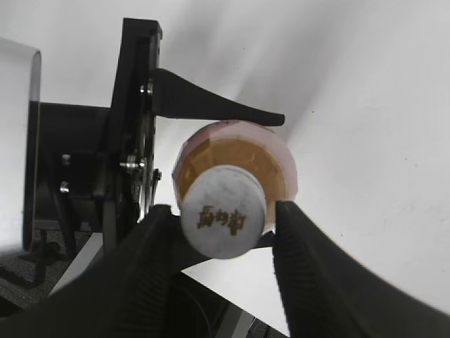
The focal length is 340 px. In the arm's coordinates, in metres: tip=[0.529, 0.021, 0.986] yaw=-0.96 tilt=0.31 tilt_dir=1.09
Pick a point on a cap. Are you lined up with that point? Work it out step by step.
Cap: at (223, 220)
Going straight down, the gripper lands at: (223, 228)
Error right in the picture ≈ 0.002 m
Error up in the picture ≈ 0.007 m
Picture right, in the arm's axes = (cos(yaw), sin(yaw)) = (cos(-0.96), sin(-0.96)) = (0.574, -0.819)
Picture up, in the arm's axes = (-sin(yaw), cos(yaw)) = (0.819, 0.574)
Move = error right · picture right + error up · picture up = 0.002 · (0.574, -0.819) + 0.007 · (0.819, 0.574) = (0.007, 0.002) m
Target = tip + move = (0.529, 0.021) + (0.007, 0.002) = (0.536, 0.023) m
Distance to move = √(0.007² + 0.002²) = 0.007 m
Lined up (within 0.02 m)? 0.007 < 0.02, so yes
